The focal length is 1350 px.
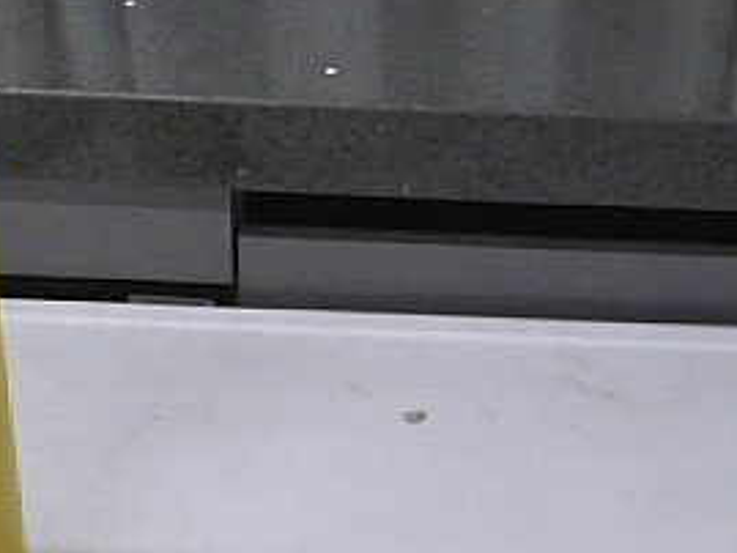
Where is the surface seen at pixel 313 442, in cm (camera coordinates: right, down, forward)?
(-2.0, 6.1, 49.5)

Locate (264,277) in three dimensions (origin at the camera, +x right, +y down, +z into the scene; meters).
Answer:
(-0.047, 0.001, 0.605)

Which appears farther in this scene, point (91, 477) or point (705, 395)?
point (705, 395)

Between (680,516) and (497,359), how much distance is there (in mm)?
125

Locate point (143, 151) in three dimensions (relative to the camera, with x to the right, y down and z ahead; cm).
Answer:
(-9.4, -5.2, 56.8)

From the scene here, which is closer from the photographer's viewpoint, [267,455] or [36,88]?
[267,455]

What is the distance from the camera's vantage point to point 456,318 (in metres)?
0.591

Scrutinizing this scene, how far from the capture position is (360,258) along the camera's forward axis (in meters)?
0.598

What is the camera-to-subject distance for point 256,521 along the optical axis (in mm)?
446

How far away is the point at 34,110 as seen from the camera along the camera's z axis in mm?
564

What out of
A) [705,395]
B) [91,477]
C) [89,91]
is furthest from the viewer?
[89,91]

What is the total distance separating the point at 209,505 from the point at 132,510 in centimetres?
2.6

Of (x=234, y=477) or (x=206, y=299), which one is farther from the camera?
(x=206, y=299)

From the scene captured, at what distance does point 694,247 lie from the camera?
0.592m

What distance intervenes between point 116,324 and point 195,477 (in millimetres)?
129

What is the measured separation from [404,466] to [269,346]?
107 mm

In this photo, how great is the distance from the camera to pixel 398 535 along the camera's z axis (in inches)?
17.38

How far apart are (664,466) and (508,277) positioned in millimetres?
141

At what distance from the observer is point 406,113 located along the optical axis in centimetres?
55.4

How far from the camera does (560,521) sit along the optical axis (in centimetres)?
44.9

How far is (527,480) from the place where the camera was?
1.550ft

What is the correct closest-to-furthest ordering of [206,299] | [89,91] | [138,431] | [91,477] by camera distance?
[91,477], [138,431], [89,91], [206,299]

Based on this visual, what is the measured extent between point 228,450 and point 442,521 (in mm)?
88
